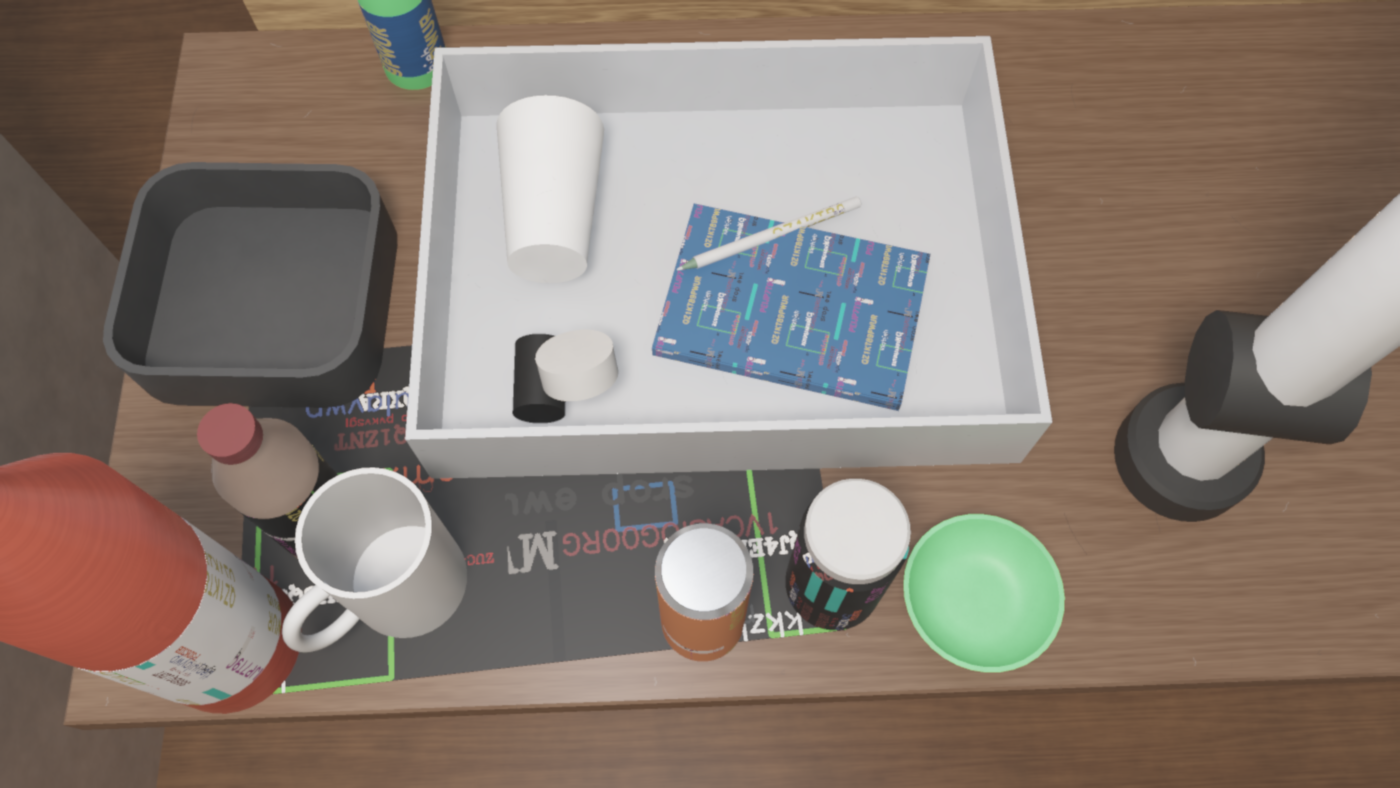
The estimated depth of the spot at (x=999, y=283) from the camera is 32 inches.
From the viewpoint of this photo, the bottle at (x=263, y=469) is 25 inches away.
The vector from the mug at (x=370, y=553) to the can at (x=703, y=590) has a length of 10 inches.
The camera sees the mug at (x=370, y=553) at a depth of 30 inches.
